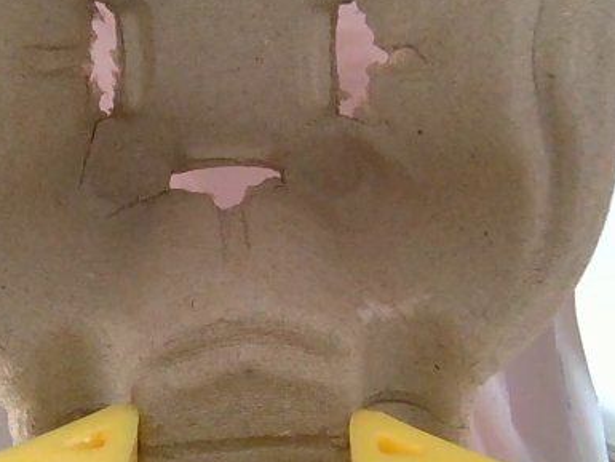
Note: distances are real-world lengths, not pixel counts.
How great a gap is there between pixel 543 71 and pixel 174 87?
57 mm

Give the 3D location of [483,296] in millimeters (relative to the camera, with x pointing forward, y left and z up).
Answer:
(94, -25, -9)

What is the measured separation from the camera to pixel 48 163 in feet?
0.302

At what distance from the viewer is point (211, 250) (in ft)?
0.319

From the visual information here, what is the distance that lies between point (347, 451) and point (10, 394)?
1.82 inches

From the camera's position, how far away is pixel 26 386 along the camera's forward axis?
0.273 feet

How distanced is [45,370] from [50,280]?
0.013 m

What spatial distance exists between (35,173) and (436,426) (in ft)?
0.231

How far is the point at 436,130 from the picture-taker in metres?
0.096

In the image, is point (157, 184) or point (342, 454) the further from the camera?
point (157, 184)

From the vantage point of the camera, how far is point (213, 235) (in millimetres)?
100

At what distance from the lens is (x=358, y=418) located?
0.088 metres

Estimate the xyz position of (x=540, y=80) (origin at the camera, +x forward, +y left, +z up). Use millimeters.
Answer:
(86, -31, 20)

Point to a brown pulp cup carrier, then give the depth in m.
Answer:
(224, 51), 0.104 m

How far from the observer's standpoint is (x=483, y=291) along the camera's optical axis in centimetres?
9.4

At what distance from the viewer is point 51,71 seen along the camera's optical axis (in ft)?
0.295
